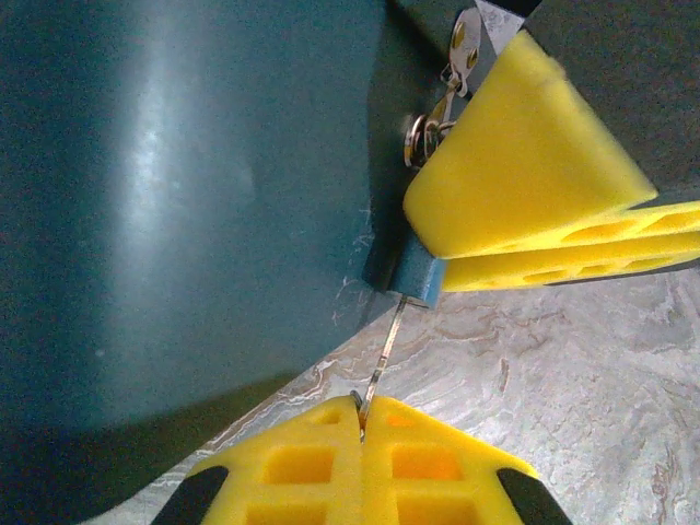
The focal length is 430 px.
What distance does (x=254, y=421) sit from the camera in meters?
0.16

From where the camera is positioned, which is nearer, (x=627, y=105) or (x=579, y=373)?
(x=627, y=105)

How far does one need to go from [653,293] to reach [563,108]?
46.2 cm

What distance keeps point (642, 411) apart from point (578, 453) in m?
0.09

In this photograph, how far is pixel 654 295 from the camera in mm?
436

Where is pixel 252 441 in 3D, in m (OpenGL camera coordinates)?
(-0.017, -0.030, -0.072)

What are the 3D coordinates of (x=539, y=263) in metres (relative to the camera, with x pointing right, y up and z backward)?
(0.039, 0.000, -0.091)

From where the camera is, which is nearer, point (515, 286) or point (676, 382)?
point (515, 286)

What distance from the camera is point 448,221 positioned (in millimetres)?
81

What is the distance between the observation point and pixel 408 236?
8.9 centimetres

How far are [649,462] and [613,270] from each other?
0.772 ft

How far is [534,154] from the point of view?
70 millimetres

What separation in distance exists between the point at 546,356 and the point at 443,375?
0.317 ft

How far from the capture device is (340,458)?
0.218ft

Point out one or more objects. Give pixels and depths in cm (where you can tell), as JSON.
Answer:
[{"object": "small blue padlock", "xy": [417, 276], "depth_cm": 8.7}, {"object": "teal box", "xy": [186, 197]}, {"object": "thin metal key", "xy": [383, 356]}]

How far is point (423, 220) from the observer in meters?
0.08

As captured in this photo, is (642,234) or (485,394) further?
(485,394)

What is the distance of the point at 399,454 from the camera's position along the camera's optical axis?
0.07m
